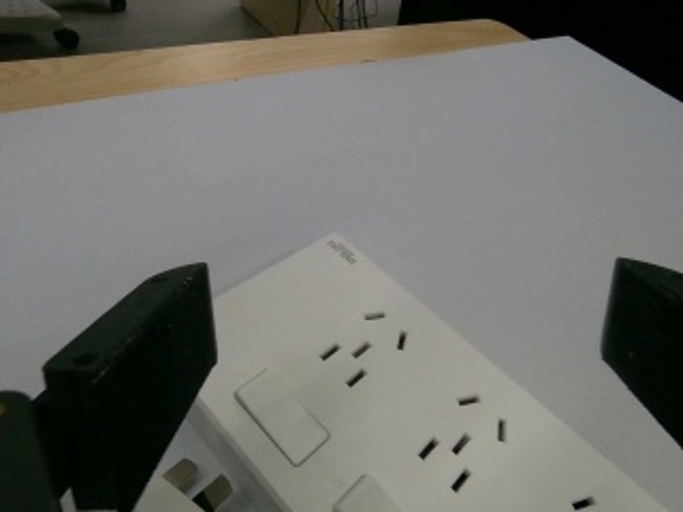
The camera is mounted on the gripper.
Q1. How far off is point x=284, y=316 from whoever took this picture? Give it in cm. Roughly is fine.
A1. 16 centimeters.

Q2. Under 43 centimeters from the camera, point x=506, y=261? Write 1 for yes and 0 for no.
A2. 1

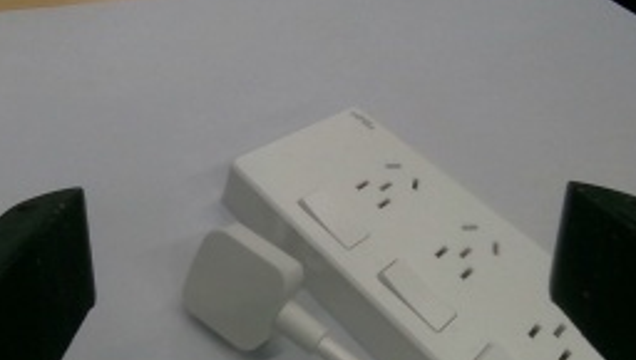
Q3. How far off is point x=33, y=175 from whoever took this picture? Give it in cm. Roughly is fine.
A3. 23 centimeters.

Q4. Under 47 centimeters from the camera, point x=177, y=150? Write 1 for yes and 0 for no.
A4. 1

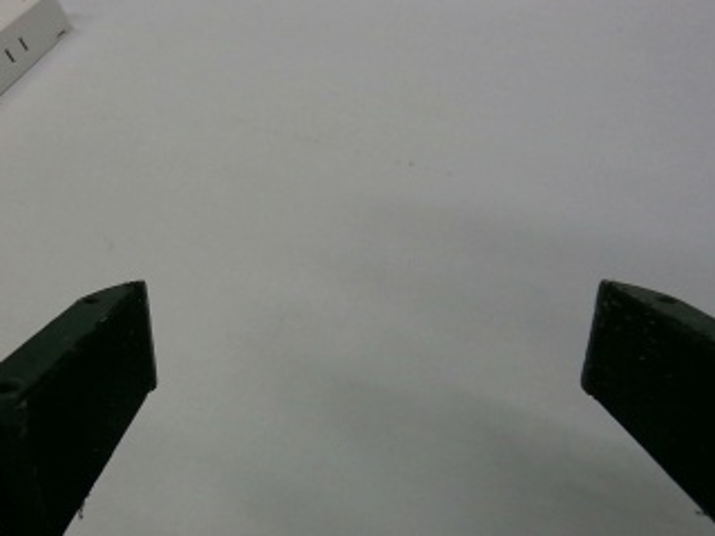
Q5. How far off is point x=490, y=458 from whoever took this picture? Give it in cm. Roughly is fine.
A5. 12 centimeters.

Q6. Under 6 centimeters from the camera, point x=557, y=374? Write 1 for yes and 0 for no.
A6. 0

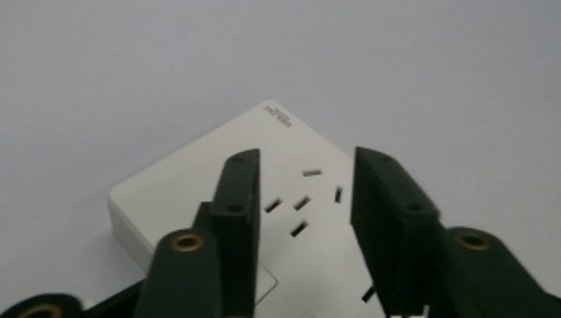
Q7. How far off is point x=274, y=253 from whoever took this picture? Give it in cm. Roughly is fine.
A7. 13 centimeters.

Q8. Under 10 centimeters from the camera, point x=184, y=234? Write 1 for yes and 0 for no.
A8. 1

